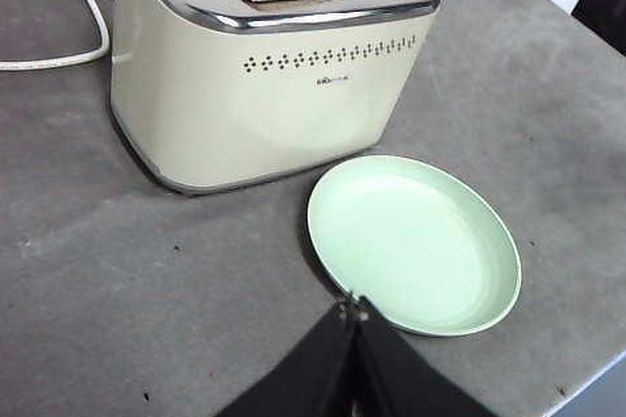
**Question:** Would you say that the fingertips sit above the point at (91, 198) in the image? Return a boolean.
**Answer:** False.

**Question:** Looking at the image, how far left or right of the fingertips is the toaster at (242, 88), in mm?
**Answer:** About 79 millimetres left.

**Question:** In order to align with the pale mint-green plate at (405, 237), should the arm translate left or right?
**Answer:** It's right for the pale mint-green plate at (405, 237).

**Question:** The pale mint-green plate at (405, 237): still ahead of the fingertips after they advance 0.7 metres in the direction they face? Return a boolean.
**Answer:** False

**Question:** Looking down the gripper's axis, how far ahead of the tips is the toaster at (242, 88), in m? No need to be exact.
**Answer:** Looks like 0.31 metres.

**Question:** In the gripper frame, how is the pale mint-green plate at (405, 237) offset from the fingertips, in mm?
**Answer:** It's 48 millimetres right, 155 millimetres down and 381 millimetres forward in the gripper's frame.

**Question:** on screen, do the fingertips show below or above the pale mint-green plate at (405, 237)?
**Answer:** In the picture, the fingertips are below the pale mint-green plate at (405, 237).

